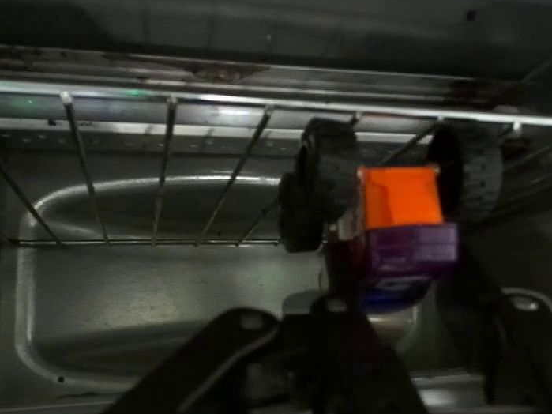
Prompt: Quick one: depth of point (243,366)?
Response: The camera is 4.1 inches from point (243,366).

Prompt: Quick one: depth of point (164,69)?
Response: The camera is 9.3 inches from point (164,69).

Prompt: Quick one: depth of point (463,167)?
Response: The camera is 5.9 inches from point (463,167).

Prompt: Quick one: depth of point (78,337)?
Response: The camera is 12.7 inches from point (78,337).

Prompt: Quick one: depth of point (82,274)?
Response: The camera is 13.0 inches from point (82,274).

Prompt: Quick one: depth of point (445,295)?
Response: The camera is 5.8 inches from point (445,295).

